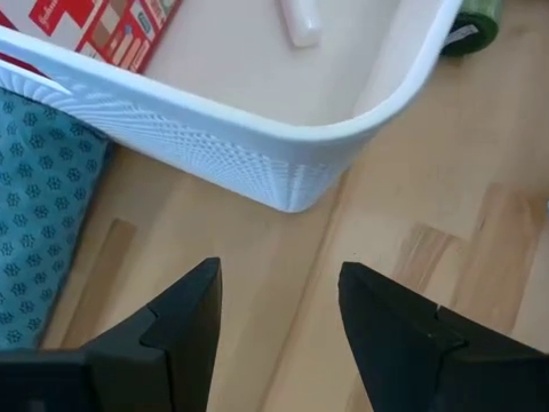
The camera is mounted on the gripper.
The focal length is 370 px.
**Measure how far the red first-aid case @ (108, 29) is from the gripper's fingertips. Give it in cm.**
24.4 cm.

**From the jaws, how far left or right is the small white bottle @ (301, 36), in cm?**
Right: 3.5 cm.

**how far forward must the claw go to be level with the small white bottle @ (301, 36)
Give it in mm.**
244 mm.

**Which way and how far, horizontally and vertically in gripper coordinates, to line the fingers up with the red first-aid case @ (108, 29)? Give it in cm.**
Left: 11.2 cm, up: 8.7 cm.

